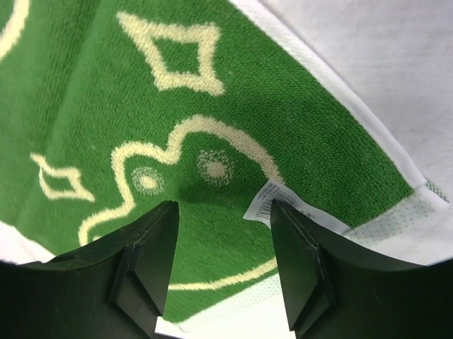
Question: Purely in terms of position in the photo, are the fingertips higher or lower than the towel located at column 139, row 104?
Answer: Lower.

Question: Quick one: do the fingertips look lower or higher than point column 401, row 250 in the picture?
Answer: Higher.

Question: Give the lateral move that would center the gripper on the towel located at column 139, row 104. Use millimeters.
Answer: Left 39 millimeters.

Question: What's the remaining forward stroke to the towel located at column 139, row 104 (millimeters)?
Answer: 29 millimeters.

